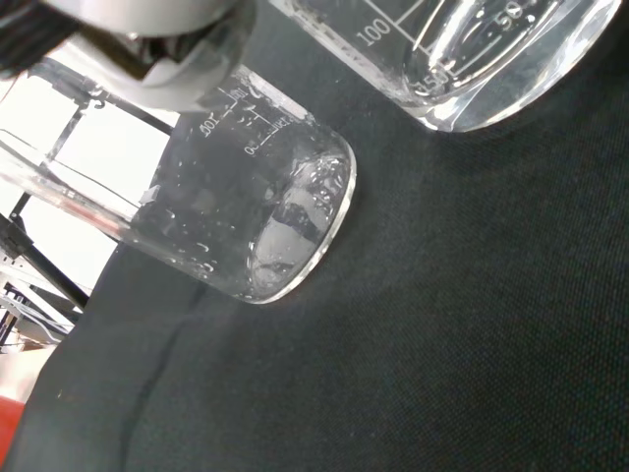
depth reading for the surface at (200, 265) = 176 millimeters
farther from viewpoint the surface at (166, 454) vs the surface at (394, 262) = The surface at (166, 454)
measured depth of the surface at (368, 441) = 120 millimeters
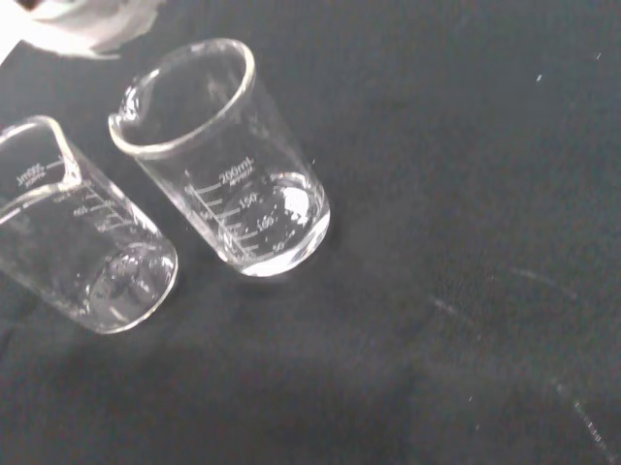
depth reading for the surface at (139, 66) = 479 millimeters
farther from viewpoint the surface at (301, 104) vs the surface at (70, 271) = The surface at (301, 104)
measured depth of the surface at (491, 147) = 291 millimeters
